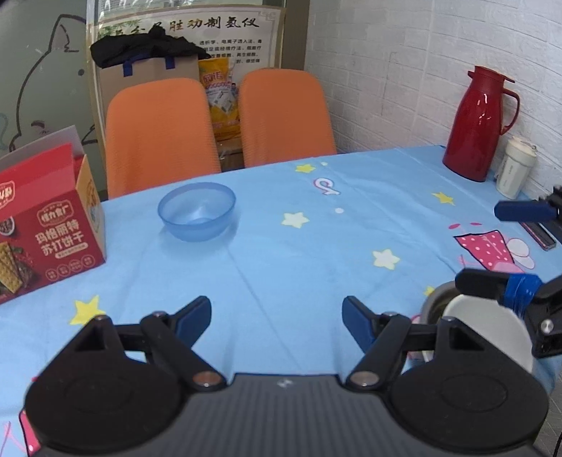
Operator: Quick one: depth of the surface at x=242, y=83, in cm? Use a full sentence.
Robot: The camera is separated from the surface at x=242, y=83 by 83.5 cm.
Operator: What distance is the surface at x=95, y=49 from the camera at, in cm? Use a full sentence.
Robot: The estimated depth of the surface at x=95, y=49 from the camera is 69.9 cm.
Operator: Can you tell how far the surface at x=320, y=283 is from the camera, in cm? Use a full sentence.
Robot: The camera is separated from the surface at x=320, y=283 by 28.7 cm.
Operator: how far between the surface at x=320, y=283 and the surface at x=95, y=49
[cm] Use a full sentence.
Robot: The distance separating the surface at x=320, y=283 and the surface at x=95, y=49 is roughly 119.0 cm.
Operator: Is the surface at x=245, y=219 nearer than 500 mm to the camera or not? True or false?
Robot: true
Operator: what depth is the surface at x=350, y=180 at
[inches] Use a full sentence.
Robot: The depth of the surface at x=350, y=180 is 19.0 in.
